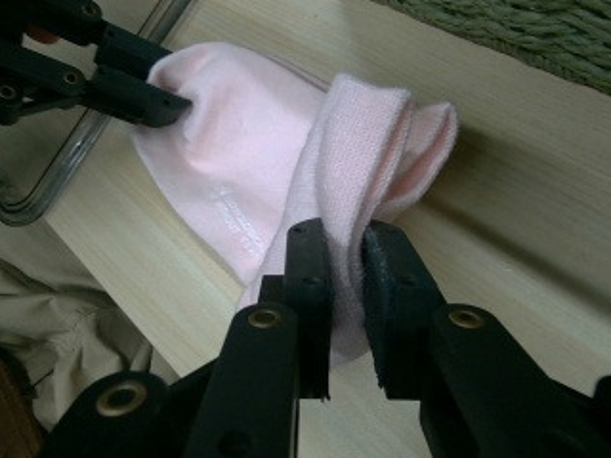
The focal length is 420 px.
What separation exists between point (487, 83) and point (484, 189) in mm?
39

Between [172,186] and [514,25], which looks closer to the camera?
[514,25]

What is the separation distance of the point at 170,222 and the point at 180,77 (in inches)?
2.56

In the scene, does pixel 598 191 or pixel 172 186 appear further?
pixel 172 186

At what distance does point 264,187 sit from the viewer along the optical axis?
0.532 feet

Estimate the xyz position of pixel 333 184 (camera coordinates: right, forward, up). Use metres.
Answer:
(0.007, 0.103, 0.011)

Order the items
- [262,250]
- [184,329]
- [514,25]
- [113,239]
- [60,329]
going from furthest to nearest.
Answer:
1. [60,329]
2. [113,239]
3. [184,329]
4. [262,250]
5. [514,25]

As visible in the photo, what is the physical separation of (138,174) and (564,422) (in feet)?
0.66

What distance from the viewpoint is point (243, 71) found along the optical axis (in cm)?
16.7

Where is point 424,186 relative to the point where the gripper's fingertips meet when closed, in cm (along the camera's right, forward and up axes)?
(2.4, 0.4, 1.8)

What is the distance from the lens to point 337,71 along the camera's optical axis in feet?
0.57

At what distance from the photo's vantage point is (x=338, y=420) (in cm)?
14.9

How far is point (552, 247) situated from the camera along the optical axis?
0.13m

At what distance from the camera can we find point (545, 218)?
0.13 meters

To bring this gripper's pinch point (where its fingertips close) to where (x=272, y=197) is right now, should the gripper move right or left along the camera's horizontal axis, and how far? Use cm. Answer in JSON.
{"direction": "left", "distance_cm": 2.2}

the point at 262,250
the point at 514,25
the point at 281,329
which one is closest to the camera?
the point at 281,329

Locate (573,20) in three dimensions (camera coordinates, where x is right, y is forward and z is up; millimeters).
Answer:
(72, 110, 56)

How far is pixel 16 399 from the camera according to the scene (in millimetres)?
236

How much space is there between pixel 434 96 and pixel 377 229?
8.1 cm

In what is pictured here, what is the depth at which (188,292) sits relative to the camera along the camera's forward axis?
184 millimetres

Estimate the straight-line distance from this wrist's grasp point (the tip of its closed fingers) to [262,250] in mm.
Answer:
50

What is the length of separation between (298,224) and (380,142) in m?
0.03

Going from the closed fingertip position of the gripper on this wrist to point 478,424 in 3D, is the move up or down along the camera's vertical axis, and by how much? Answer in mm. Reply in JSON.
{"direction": "down", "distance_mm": 18}

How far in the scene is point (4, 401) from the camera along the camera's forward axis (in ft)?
0.76

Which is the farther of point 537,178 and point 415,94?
point 415,94

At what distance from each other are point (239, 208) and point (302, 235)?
0.240ft

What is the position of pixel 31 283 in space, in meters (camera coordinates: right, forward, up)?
(-0.180, 0.271, -0.036)
